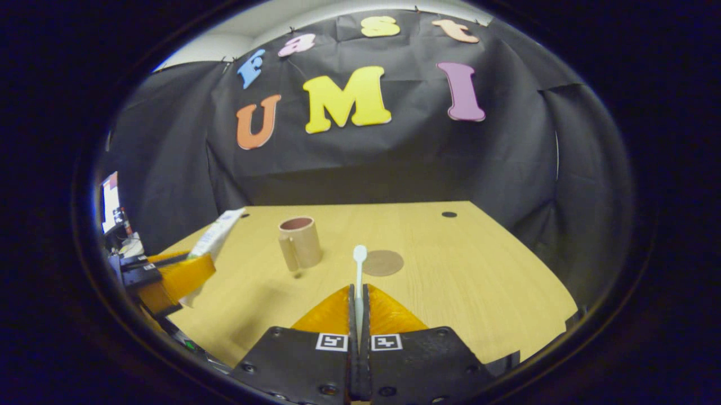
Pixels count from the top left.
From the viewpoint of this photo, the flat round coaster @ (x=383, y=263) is 34.8 cm away.
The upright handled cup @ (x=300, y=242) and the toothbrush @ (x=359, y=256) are 19.4 cm apart.
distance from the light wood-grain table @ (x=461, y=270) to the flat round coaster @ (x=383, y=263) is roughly 15.9 cm
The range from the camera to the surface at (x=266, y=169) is 77.9 cm.
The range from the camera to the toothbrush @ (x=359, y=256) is 16.6 cm.
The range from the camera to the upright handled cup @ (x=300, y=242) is 32.1 cm.
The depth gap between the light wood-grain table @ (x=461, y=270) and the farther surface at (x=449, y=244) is 9.5 cm.
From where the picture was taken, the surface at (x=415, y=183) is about 67.0 cm away.
